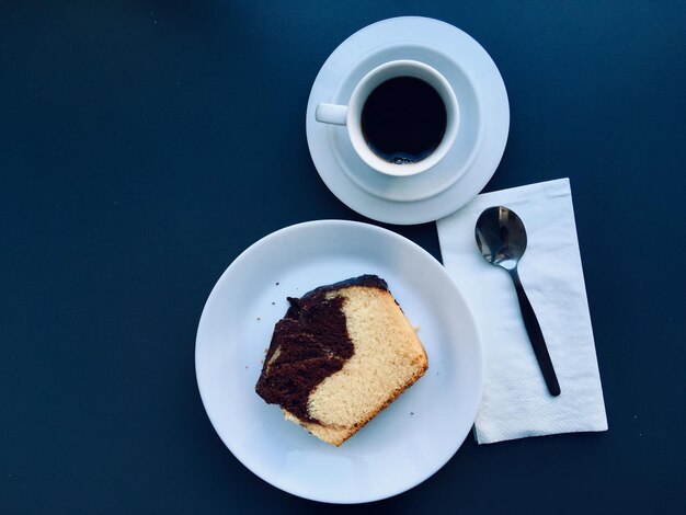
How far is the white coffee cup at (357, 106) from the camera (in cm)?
32.9
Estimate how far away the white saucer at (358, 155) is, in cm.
35.5
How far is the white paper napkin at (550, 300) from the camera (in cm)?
37.1
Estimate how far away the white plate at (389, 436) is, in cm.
36.8
